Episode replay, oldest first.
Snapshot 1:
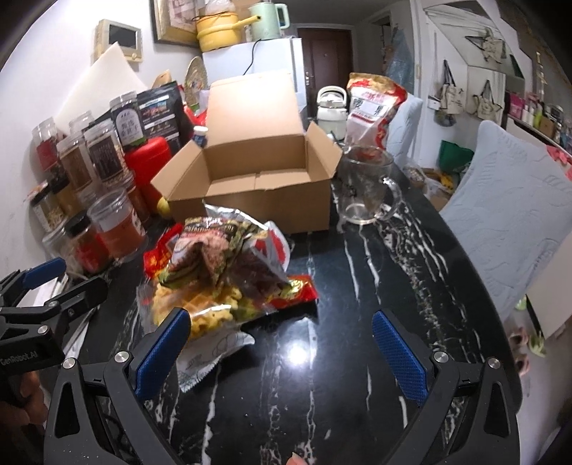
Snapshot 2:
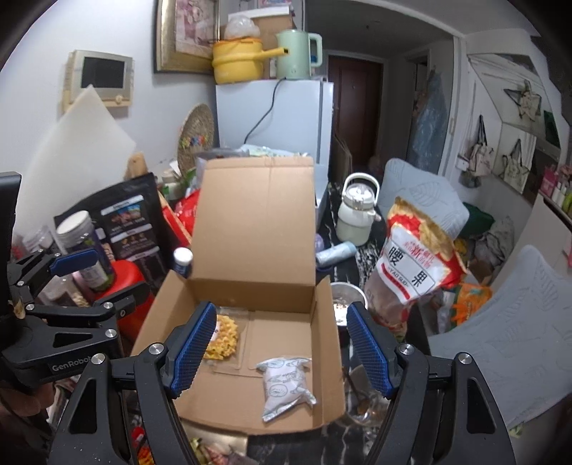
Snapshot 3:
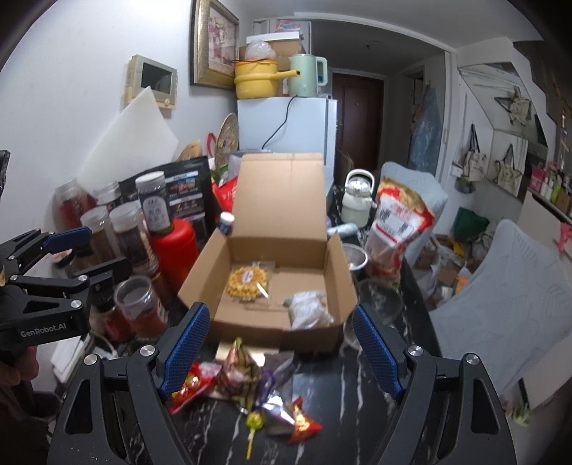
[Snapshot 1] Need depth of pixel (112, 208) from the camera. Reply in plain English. The depth is 265 millimeters.
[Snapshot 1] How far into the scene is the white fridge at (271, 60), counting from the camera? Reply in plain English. The white fridge at (271, 60) sits about 813 millimeters away.
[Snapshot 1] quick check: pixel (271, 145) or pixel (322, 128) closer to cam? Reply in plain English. That's pixel (271, 145).
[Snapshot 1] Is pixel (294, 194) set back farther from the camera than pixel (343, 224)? No
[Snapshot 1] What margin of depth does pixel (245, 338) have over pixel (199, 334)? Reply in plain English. About 26 millimeters further away.
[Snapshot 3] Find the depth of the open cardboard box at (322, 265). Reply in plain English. Roughly 535 millimeters from the viewpoint.
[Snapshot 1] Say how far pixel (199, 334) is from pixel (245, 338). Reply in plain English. That's roughly 45 millimeters.
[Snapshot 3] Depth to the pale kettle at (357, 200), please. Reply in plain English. Roughly 664 millimeters.
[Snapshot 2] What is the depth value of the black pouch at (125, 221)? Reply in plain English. Looks like 319 millimeters.
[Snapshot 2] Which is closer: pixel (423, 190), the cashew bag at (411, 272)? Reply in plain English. The cashew bag at (411, 272) is in front.
